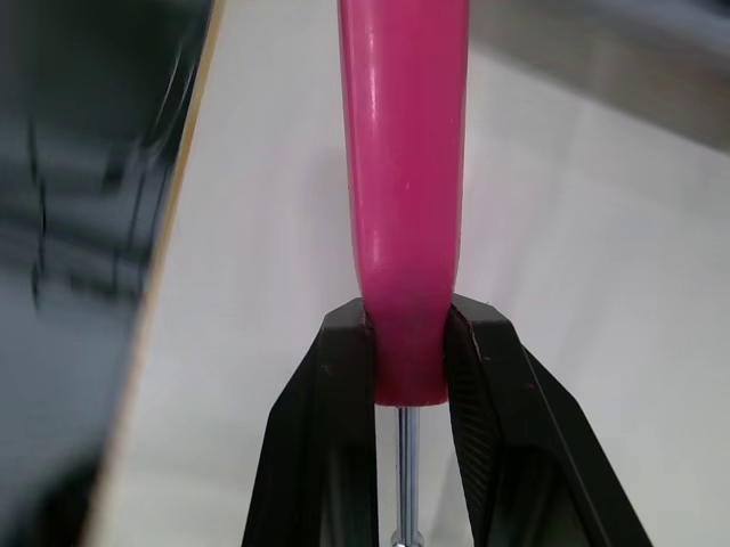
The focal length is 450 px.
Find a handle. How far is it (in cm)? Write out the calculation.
Pixel: (404, 171)
Endpoints: (351, 203), (461, 203)
Span in pixels = 461 - 351 = 110 px
Actual span ≈ 2.0 cm
Depth = focal length * actual span / span in pixels = 450 * 2.0 / 110 = 8.2 cm
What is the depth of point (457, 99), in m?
0.078
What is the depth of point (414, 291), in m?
0.080
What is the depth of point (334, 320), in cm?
8.1
